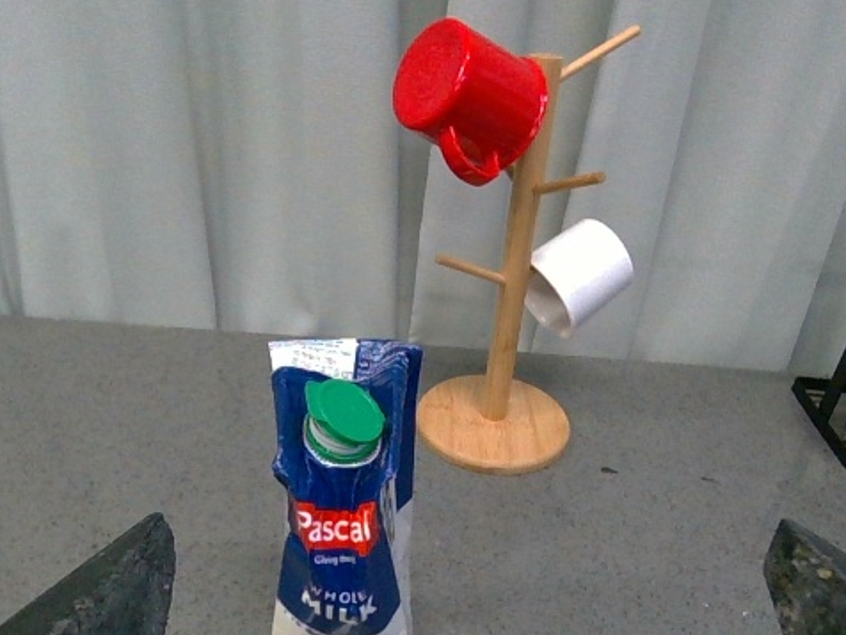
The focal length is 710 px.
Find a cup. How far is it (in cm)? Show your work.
Position in the image: (473, 96)
Edge pixels: (414, 40), (527, 149)
Size in the image = √((527 − 414)² + (149 − 40)²) = 157 px
Real size ≈ 9.4 cm
Depth = focal length × real size / size in the image = 710 × 9.4 / 157 = 42.5 cm
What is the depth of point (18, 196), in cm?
66.0
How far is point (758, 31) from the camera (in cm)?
55.6
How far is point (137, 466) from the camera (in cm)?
54.0
